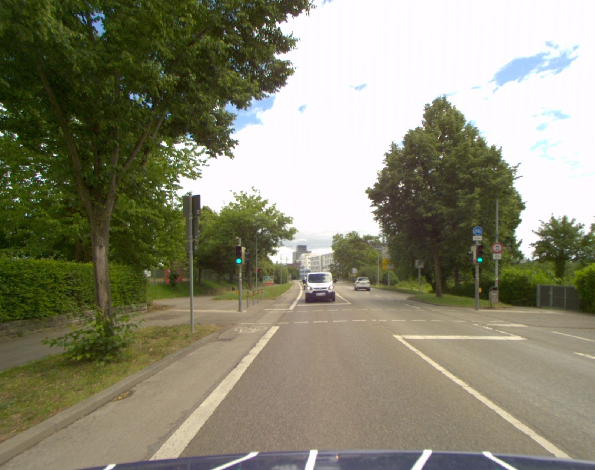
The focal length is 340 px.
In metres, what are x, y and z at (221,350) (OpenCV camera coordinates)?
(-1.85, 2.82, 8.03)

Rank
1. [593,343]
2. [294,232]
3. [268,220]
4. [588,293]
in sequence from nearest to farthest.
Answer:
[593,343]
[588,293]
[268,220]
[294,232]

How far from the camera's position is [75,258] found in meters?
15.3

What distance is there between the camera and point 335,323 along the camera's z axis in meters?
11.8

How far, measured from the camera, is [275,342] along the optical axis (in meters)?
8.81

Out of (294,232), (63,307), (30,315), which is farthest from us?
(294,232)

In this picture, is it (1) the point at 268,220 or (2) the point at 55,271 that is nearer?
(2) the point at 55,271

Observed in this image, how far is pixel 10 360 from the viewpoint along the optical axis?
7055 millimetres

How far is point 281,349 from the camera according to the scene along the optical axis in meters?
7.81

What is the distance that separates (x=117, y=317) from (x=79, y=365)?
1.04 m

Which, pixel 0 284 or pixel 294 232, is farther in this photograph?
pixel 294 232

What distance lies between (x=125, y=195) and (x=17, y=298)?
449 cm

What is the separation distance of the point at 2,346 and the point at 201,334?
455 centimetres

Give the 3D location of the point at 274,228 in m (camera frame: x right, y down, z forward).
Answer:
(-2.32, -0.53, 35.95)

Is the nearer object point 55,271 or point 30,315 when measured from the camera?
point 30,315

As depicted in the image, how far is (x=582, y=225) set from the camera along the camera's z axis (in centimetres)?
4454

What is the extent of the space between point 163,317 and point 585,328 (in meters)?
15.5

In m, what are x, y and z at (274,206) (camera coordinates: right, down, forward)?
(-2.53, -3.00, 38.87)

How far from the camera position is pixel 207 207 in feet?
142

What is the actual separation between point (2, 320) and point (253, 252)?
90.6 feet

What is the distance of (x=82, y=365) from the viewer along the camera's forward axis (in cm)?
602

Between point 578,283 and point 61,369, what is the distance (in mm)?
23247

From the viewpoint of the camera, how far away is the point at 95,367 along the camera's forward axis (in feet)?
20.0
